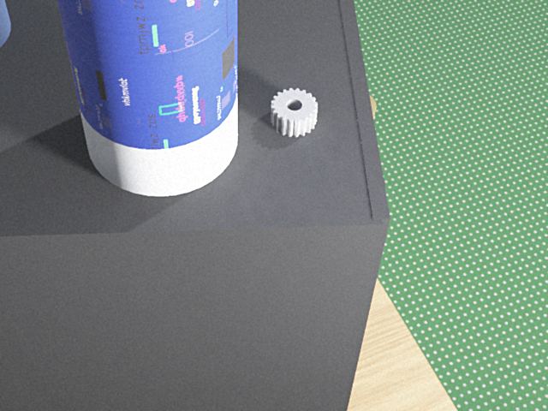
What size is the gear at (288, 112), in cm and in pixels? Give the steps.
Physical span: about 2.7 cm
Opposite edges: (271, 112), (316, 112)
Apparent span = 316 - 271 = 45 px
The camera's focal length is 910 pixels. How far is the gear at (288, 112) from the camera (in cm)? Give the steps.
Distance = focal length * physical span / apparent span = 910 * 2.7 / 45 = 54.6 cm
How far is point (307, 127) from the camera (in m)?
0.538
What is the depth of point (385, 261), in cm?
218.5
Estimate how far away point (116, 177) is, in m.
0.507
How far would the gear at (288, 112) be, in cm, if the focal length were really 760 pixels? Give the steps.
Distance = focal length * physical span / apparent span = 760 * 2.7 / 45 = 45.6 cm
